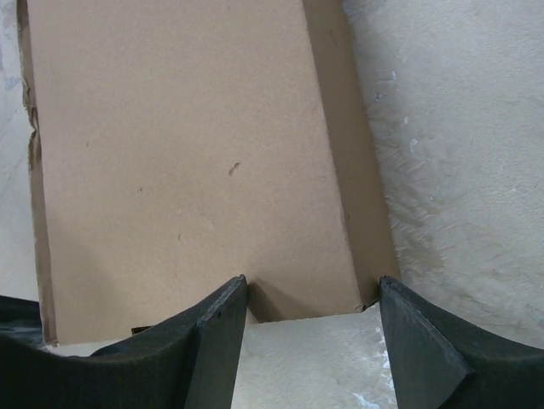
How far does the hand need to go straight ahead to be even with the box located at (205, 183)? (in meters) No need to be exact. 0.04 m
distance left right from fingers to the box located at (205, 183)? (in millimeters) left: 48 mm
